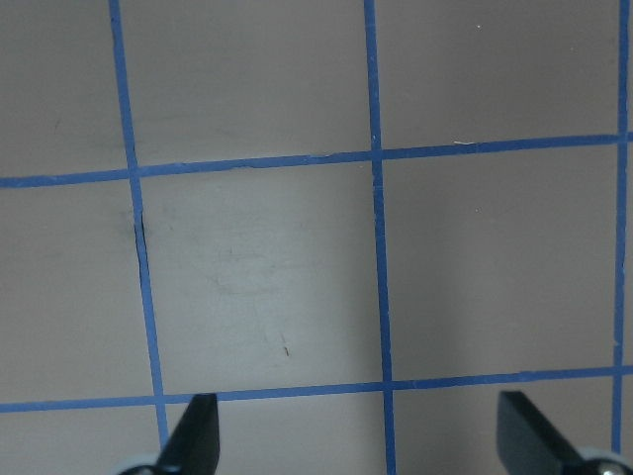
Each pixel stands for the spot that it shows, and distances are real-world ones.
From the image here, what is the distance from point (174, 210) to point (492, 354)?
1.171 feet

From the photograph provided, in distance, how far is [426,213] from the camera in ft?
1.498

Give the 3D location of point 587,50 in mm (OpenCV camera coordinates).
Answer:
(254, -178, 435)

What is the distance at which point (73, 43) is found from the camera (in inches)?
17.23

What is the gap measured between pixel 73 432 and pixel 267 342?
0.765 feet

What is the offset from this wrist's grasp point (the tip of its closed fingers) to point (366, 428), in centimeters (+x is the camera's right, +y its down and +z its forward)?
(3.7, 14.6, 32.6)

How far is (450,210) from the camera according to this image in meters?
0.456

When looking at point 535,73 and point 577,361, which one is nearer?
point 535,73

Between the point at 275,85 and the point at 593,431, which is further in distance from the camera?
the point at 593,431

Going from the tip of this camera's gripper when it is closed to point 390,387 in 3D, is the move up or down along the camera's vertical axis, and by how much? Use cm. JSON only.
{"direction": "down", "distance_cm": 10.0}

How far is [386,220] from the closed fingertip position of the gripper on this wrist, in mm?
311

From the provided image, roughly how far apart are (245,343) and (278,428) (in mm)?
100

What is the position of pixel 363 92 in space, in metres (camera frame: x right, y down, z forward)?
(0.041, -0.139, 0.442)

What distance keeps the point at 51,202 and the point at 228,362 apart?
0.791 ft

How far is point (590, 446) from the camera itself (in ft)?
1.598

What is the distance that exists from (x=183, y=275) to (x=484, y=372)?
32.7 cm

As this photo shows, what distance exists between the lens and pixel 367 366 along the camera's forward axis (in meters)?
0.477

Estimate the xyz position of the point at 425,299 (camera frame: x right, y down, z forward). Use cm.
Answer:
(10.7, 6.4, 46.8)

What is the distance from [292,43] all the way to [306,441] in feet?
1.337

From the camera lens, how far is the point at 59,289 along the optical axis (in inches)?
18.46

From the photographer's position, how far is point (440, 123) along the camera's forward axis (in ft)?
1.461

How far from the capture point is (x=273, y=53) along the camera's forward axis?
1.437 ft

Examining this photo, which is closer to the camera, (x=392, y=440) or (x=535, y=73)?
(x=535, y=73)

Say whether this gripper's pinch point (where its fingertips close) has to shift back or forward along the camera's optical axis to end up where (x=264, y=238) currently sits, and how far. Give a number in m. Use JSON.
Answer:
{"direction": "forward", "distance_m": 0.301}

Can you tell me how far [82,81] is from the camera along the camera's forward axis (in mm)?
442
